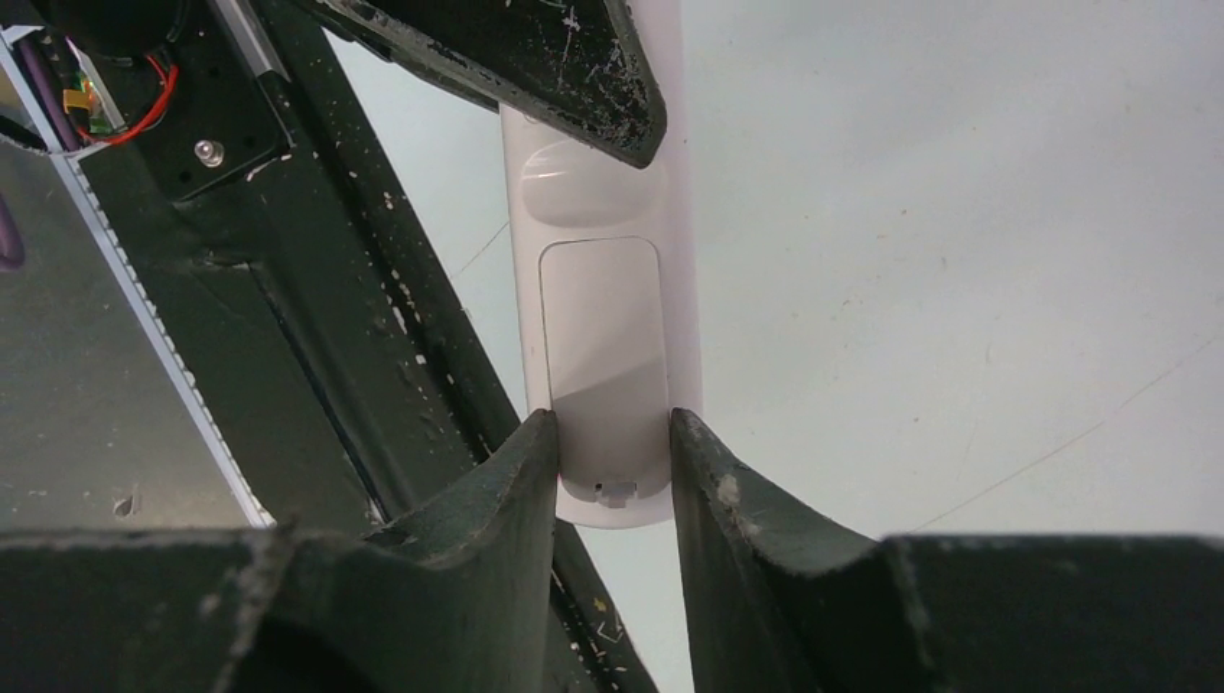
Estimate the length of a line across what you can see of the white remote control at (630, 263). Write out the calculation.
Physical span ≈ 4.2 cm
Edge pixels: (515, 271), (695, 260)
Apparent span = √((695 − 515)² + (271 − 260)²) = 180 px
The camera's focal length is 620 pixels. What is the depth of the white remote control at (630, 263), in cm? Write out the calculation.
Distance = focal length × physical span ÷ apparent span = 620 × 4.2 ÷ 180 = 14.5 cm
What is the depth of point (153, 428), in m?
0.338
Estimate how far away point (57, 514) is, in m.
0.340
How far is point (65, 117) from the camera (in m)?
0.333
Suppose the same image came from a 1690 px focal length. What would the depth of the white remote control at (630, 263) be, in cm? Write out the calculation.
Distance = focal length × physical span ÷ apparent span = 1690 × 4.2 ÷ 180 = 39.4 cm
